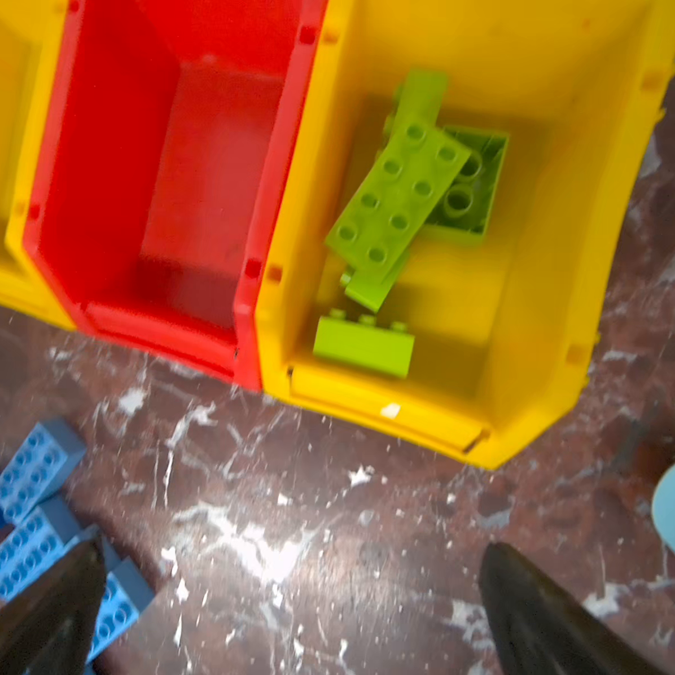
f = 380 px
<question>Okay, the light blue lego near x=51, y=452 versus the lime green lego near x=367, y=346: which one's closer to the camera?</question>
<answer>lime green lego</answer>
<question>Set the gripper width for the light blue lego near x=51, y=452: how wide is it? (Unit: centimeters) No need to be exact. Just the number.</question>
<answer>4</answer>
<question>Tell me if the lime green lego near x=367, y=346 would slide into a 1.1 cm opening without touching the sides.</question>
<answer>No.</answer>
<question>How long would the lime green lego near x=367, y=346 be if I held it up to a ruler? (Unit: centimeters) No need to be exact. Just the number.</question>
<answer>5</answer>
